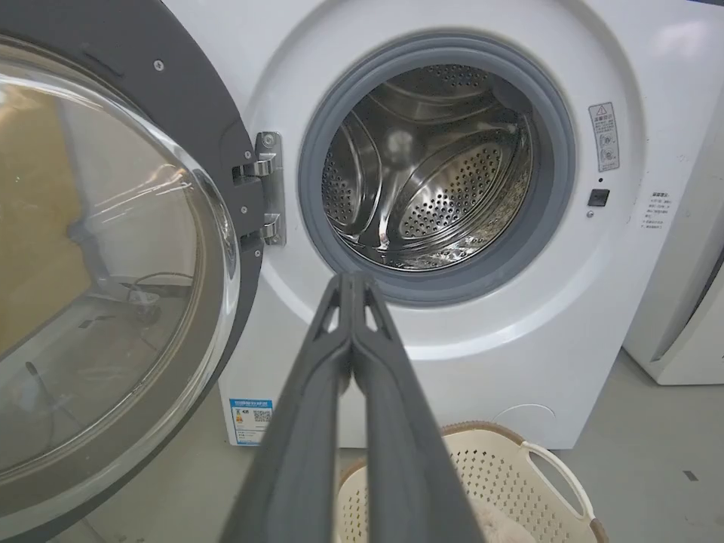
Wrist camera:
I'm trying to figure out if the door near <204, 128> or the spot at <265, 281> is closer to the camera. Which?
door near <204, 128>
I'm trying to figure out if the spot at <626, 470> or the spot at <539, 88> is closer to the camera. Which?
spot at <539, 88>
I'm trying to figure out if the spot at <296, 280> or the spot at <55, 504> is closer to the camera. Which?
spot at <55, 504>
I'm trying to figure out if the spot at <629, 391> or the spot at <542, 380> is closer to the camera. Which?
spot at <542, 380>
